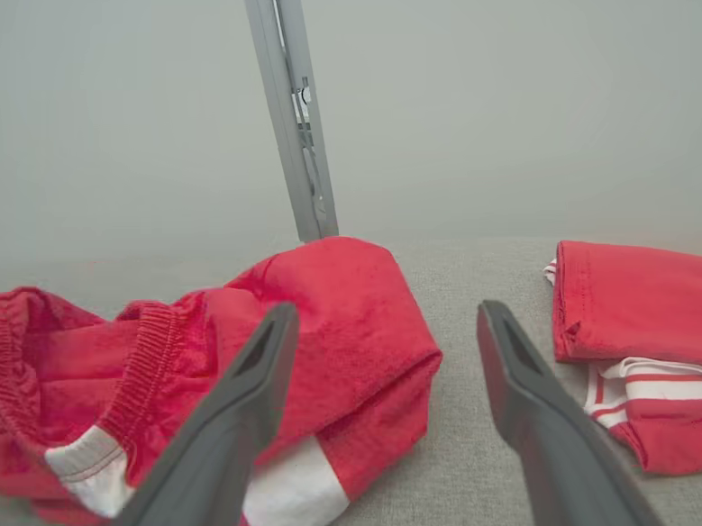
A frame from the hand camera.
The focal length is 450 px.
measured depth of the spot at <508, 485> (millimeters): 192
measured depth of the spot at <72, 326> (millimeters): 249
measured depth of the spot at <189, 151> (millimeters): 760
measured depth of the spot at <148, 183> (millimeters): 801
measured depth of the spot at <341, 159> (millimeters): 732
